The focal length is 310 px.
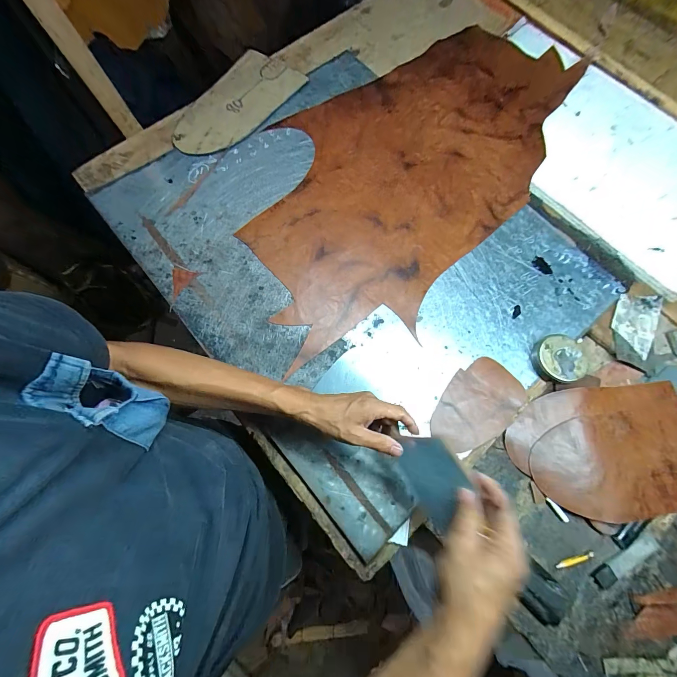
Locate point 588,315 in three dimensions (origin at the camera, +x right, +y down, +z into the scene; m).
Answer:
(0.431, -0.040, 0.532)

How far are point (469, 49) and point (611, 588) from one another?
1.001 m

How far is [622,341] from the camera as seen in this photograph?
1.715ft

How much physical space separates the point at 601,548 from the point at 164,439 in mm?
611

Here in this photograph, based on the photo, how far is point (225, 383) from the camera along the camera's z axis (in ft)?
1.215

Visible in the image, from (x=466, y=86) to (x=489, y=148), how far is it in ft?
0.489

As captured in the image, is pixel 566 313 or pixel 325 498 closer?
pixel 325 498

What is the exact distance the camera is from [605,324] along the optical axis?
528mm

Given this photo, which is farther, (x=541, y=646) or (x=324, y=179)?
(x=324, y=179)

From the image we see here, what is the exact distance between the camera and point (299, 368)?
0.492 meters

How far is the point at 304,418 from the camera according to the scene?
1.253 ft

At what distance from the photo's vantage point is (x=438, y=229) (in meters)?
0.564

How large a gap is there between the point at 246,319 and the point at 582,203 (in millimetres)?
650

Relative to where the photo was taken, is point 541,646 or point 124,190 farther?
point 124,190

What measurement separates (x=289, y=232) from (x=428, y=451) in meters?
0.427

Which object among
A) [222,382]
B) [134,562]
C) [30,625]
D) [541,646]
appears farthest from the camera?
[541,646]

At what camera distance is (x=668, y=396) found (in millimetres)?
508

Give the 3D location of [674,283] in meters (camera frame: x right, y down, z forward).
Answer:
(0.577, -0.094, 0.530)

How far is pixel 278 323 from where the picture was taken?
51.4 centimetres

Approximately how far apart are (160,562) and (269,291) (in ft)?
1.274

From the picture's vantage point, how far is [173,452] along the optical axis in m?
0.318

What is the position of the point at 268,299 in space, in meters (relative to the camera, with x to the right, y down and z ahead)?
(-0.119, -0.066, 0.526)

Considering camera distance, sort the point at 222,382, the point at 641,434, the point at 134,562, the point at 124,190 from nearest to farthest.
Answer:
the point at 134,562
the point at 222,382
the point at 641,434
the point at 124,190
